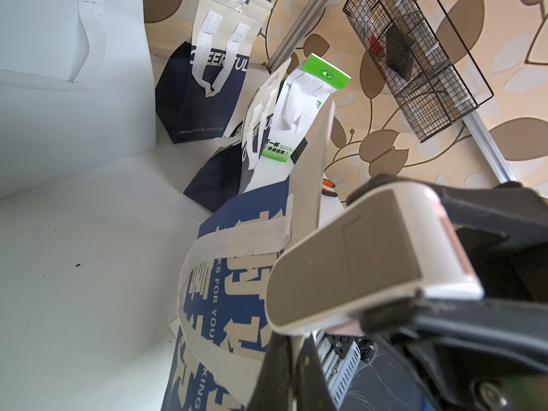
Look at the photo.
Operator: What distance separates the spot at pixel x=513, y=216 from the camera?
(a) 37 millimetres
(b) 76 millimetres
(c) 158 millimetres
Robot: (b)
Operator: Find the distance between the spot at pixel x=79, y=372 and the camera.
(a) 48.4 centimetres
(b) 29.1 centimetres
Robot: (b)
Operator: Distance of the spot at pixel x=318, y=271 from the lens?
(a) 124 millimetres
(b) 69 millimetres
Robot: (b)
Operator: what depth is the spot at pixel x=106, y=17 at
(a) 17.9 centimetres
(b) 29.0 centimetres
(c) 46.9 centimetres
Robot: (b)
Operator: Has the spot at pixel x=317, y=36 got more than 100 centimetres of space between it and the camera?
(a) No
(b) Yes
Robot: (a)
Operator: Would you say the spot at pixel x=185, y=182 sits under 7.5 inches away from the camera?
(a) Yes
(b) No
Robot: (b)
